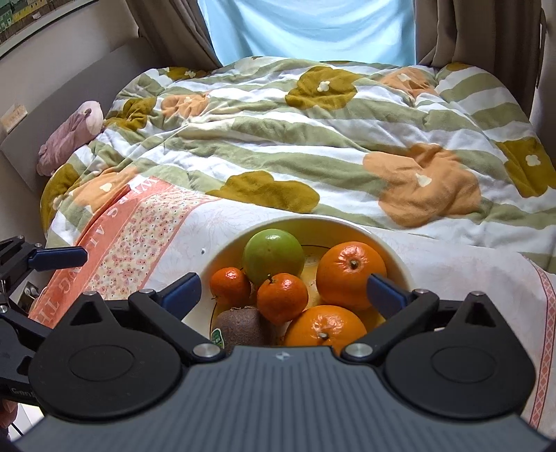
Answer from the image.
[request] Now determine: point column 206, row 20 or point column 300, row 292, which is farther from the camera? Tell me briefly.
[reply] I think point column 206, row 20.
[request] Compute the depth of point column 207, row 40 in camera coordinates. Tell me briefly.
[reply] 1.232 m from the camera.
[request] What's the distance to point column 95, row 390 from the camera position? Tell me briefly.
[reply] Around 0.034 m.
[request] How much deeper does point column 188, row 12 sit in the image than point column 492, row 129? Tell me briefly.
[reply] I'd say 0.477 m.
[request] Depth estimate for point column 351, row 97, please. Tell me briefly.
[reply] Around 0.685 m.
